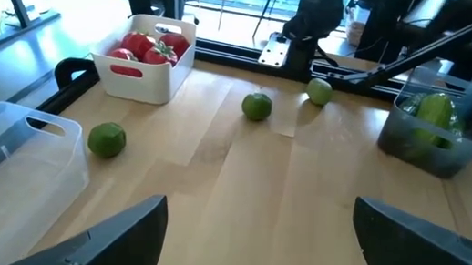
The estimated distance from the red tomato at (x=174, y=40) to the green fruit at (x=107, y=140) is 0.278 m.
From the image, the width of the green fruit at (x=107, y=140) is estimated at 0.052 m.
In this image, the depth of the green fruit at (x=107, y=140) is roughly 0.415 m.
